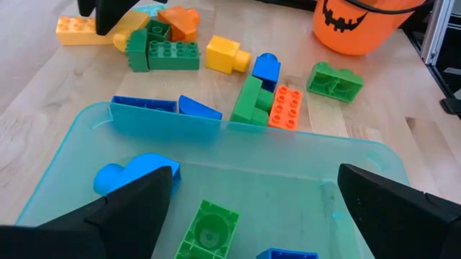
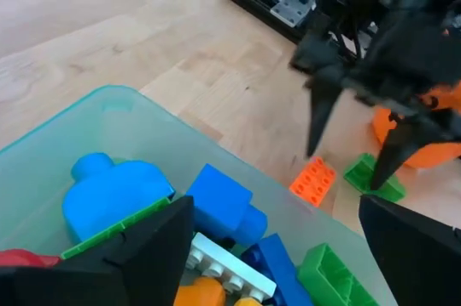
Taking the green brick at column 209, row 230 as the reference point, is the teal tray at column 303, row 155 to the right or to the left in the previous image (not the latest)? right
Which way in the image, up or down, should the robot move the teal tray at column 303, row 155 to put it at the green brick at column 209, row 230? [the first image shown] down
